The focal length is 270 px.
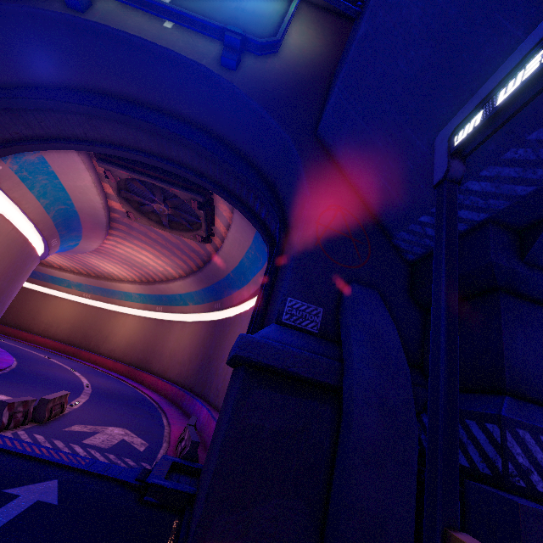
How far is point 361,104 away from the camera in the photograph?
674cm

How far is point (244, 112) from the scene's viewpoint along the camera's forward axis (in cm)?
921

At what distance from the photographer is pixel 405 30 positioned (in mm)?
5219

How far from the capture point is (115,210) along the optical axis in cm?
1930

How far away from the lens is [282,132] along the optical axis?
8.50 m

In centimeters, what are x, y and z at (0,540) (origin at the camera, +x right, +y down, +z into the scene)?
(-438, 433, 438)

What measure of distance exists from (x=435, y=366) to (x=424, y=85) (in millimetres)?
5425

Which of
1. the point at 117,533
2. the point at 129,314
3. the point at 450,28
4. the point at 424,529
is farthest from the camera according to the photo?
the point at 129,314

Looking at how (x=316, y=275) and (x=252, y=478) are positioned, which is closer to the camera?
(x=252, y=478)

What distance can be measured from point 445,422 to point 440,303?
1.20 m

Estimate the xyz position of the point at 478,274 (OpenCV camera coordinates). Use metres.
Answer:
(4.09, 0.06, 5.38)

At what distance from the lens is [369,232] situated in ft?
25.1

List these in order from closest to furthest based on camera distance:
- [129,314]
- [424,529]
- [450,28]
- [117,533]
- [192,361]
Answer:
[424,529]
[450,28]
[117,533]
[192,361]
[129,314]

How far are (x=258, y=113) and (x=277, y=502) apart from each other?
10.1 metres

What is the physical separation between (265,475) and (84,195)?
1803 cm

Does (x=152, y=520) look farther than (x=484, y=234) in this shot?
Yes

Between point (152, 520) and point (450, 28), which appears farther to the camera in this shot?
point (152, 520)

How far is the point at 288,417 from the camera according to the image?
5.22 metres

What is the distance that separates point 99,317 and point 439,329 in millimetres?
47537

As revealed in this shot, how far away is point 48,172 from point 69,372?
18356 millimetres

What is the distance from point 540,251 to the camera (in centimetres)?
509

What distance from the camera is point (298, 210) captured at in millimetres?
8727

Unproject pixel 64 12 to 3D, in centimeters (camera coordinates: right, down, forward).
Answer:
(-645, -806, 845)
